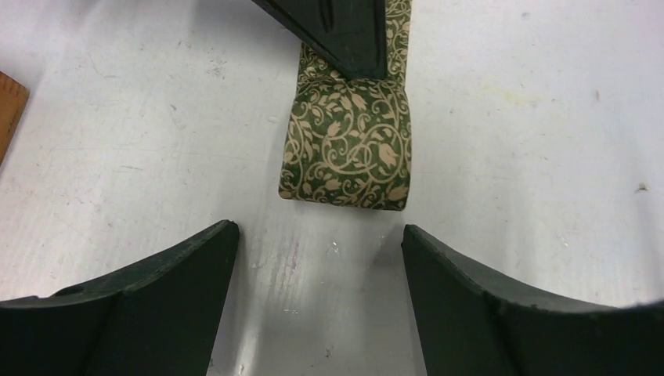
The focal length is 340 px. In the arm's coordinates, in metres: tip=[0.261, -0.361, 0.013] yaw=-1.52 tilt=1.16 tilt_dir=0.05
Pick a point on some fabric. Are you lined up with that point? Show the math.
Fabric: pixel (347, 149)
Going straight down, the gripper lands at: (318, 232)
Gap right in the picture ≈ 0.011 m
Gap up in the picture ≈ 0.021 m
Picture right, in the arm's axes = (cos(yaw), sin(yaw)) = (cos(-1.52), sin(-1.52)) = (0.051, -0.999)
Picture up, in the arm's axes = (-sin(yaw), cos(yaw)) = (0.999, 0.051)
Move = gap right * picture right + gap up * picture up = 0.011 * (0.051, -0.999) + 0.021 * (0.999, 0.051) = (0.022, -0.010) m
Target = tip + move = (0.261, -0.361) + (0.022, -0.010) = (0.283, -0.371) m
Length of the move = sqrt(0.022^2 + (-0.010)^2) = 0.024 m
Lined up (within 0.02 m)? 0.024 >= 0.02, so no
